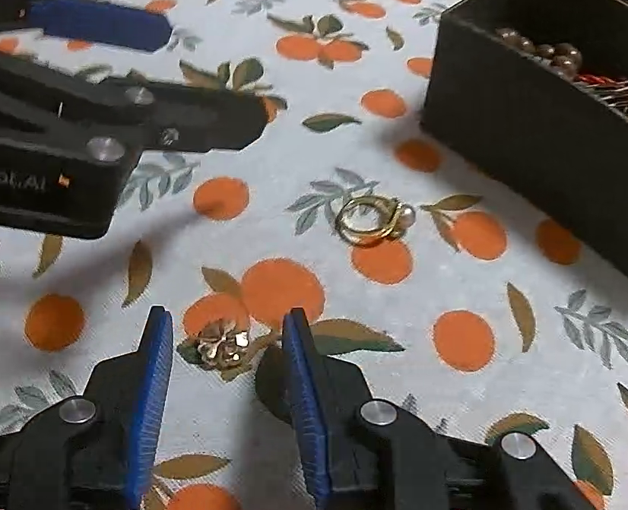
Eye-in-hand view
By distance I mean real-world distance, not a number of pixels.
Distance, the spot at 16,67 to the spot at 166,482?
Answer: Looks like 11.0 cm.
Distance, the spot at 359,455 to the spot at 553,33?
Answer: Looks like 25.0 cm.
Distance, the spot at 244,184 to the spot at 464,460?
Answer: Looks like 12.7 cm.
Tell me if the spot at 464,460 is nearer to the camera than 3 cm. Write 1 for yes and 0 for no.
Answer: 0
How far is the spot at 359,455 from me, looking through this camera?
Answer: Maybe 7.8 cm.
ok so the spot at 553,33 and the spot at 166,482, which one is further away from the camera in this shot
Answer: the spot at 553,33
